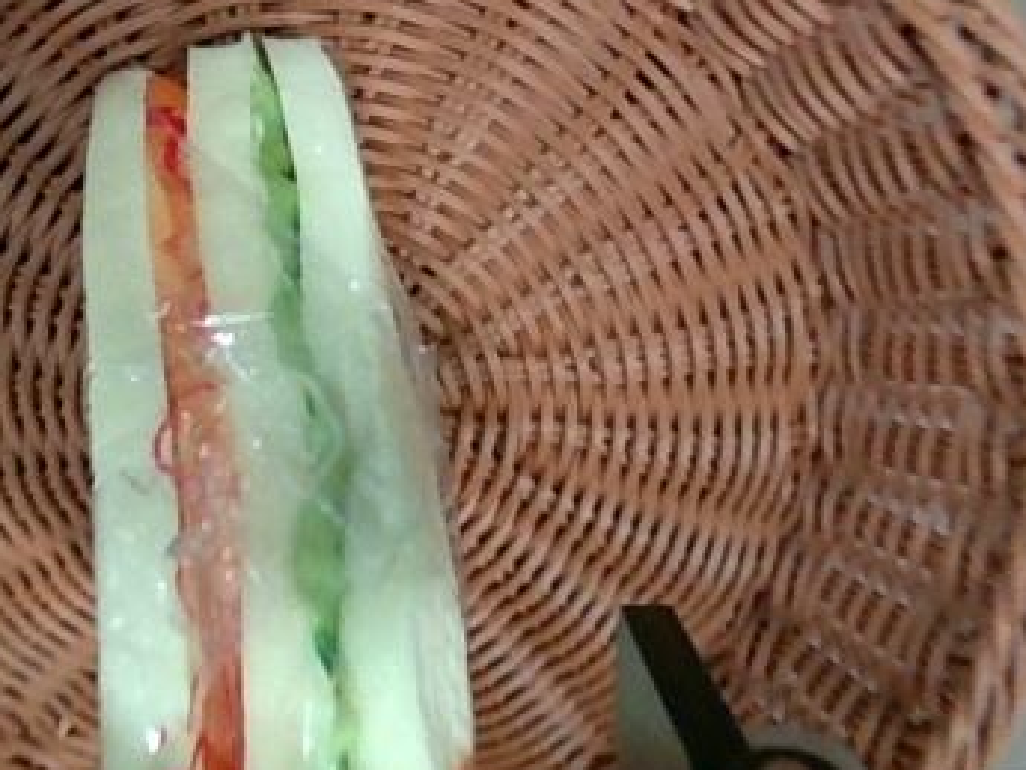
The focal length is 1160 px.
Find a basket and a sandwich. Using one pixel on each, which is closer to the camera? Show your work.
Basket: at (739, 179), depth ~ 24.3 cm
Sandwich: at (269, 536), depth ~ 16.4 cm
Compare the depths: 16.4 < 24.3
Answer: sandwich
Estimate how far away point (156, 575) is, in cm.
16.3
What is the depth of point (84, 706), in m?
0.260
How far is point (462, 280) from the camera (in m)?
0.246
